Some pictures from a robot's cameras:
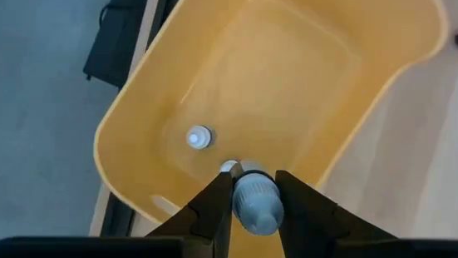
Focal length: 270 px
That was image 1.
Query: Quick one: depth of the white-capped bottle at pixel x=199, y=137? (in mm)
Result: 200 mm.
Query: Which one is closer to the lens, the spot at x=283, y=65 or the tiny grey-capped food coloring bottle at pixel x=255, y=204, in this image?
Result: The tiny grey-capped food coloring bottle at pixel x=255, y=204.
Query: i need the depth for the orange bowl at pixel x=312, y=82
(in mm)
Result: 235 mm.
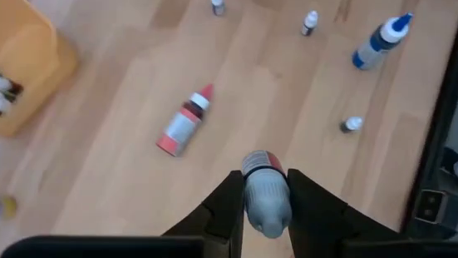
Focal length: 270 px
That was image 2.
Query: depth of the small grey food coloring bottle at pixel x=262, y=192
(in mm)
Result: 88 mm.
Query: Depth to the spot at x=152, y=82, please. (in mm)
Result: 433 mm.
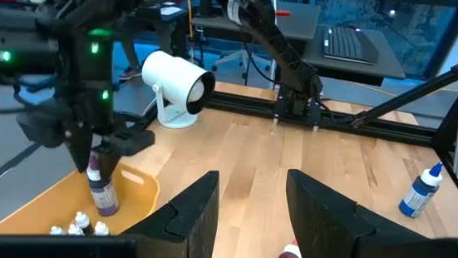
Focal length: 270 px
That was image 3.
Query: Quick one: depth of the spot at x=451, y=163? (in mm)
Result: 649 mm.
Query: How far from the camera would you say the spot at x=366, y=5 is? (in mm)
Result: 3416 mm.
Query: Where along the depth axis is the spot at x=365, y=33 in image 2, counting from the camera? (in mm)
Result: 450 mm.
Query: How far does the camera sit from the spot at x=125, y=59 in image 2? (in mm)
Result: 441 mm.
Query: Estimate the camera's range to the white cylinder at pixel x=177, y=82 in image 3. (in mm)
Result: 620 mm.
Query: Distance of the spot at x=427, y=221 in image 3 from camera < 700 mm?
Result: Yes.
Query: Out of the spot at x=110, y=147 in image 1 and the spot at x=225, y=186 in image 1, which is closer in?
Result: The spot at x=225, y=186 in image 1.
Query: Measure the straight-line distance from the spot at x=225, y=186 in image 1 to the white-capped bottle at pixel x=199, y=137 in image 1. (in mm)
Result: 117 mm.
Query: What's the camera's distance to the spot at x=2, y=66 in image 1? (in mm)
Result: 1090 mm.
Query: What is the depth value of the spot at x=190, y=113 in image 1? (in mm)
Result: 238 mm.
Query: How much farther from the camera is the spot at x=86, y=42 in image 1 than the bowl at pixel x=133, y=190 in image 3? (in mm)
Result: 608 mm.
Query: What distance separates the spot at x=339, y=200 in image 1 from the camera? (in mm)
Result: 236 mm.
